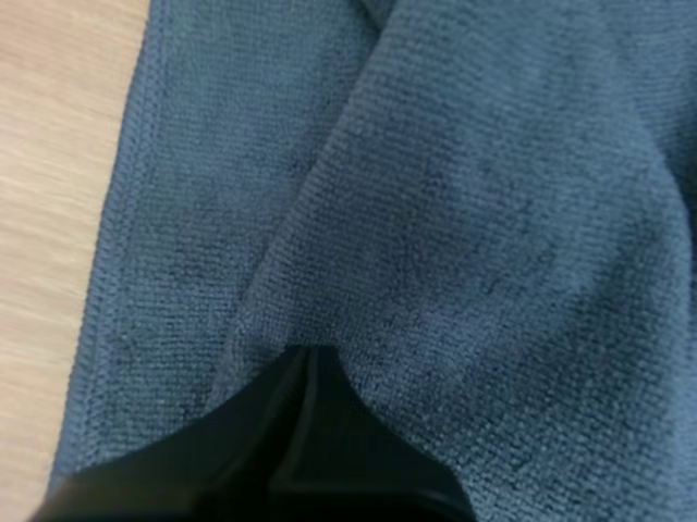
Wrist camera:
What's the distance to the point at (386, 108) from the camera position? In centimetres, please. 11.4 cm
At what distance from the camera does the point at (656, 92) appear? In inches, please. 4.9 in
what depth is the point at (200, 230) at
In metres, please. 0.123 m
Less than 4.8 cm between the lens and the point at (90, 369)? no
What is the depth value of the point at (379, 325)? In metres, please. 0.121 m
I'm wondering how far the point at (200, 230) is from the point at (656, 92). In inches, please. 5.5 in
